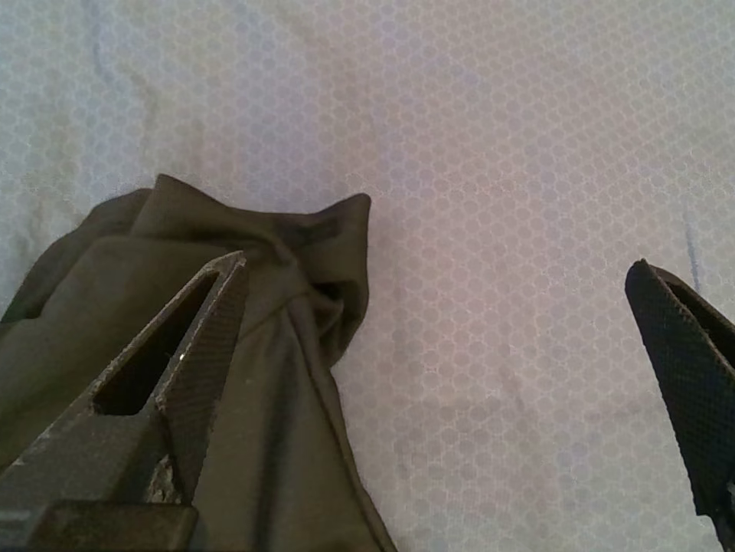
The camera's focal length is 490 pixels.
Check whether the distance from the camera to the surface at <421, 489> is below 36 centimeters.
yes
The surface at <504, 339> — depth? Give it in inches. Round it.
8 inches
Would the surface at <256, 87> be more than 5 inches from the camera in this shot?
yes
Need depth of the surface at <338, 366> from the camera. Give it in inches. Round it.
8 inches
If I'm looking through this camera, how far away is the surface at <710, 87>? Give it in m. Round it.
0.26 meters
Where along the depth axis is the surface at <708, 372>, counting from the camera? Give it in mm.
78 millimeters
